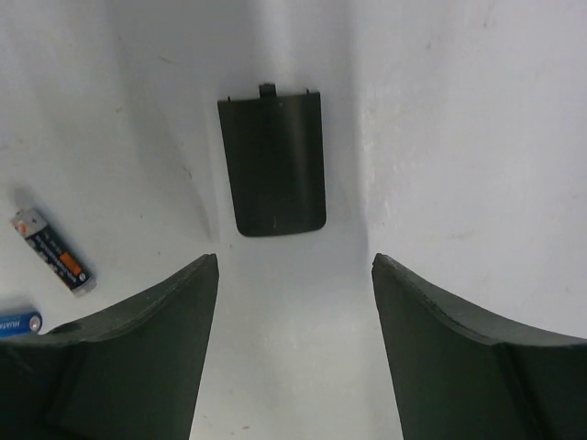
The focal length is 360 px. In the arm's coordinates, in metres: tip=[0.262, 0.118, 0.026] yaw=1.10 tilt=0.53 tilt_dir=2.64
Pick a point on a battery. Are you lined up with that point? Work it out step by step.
Battery: pixel (41, 237)
Spot straight below the gripper: (294, 250)
Offset right in the image ~ -0.103 m
Offset up in the image ~ 0.011 m
Image right, in the arm's axes = (cos(yaw), sin(yaw)) = (cos(1.10), sin(1.10)) = (0.454, 0.891)
Image up, in the arm's axes = (-sin(yaw), cos(yaw)) = (-0.891, 0.454)
Move = offset right * image right + offset up * image up = -0.103 * (0.454, 0.891) + 0.011 * (-0.891, 0.454) = (-0.057, -0.087) m
New position = tip + move = (0.262, 0.118) + (-0.057, -0.087) = (0.205, 0.031) m
Length of the move = sqrt((-0.057)**2 + (-0.087)**2) = 0.104 m
Lined up (within 0.02 m)? 0.104 >= 0.02, so no
